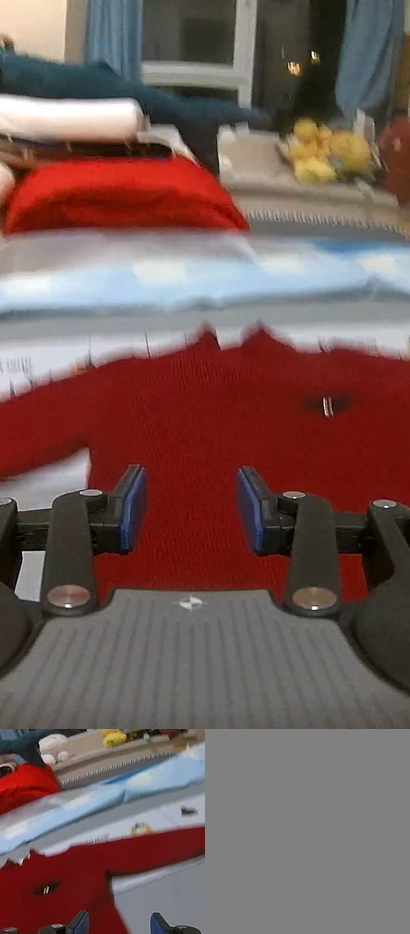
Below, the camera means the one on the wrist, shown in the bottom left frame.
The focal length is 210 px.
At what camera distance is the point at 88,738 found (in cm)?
200.4

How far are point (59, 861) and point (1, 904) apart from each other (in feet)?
0.66

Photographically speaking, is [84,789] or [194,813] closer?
[194,813]

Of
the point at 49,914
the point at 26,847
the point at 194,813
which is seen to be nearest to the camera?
the point at 49,914

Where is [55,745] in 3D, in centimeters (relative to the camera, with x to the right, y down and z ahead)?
(-33.5, -61.4, 142.1)

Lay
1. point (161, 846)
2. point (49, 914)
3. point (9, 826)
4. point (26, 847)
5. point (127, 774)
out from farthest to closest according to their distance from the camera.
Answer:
point (127, 774), point (9, 826), point (26, 847), point (161, 846), point (49, 914)

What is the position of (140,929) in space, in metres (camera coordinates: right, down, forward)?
(0.064, 0.168, 0.338)

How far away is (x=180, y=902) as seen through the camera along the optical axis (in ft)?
1.19

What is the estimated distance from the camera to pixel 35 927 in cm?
40.4

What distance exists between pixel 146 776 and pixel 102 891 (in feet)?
2.14

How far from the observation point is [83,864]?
1.744ft

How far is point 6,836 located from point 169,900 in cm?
78.7

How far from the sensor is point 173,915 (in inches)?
13.52

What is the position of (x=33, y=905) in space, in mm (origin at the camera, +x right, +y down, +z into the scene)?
(-164, 168, 466)

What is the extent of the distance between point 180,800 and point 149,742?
860 millimetres

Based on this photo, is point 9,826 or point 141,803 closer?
point 141,803

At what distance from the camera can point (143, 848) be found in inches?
20.67

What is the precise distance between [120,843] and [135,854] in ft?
0.23

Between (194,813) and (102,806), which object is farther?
(102,806)

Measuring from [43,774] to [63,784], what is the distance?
1.267 ft

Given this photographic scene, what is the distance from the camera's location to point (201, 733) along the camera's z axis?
4.358 feet

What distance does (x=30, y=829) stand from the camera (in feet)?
2.92

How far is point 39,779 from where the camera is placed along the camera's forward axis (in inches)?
38.62
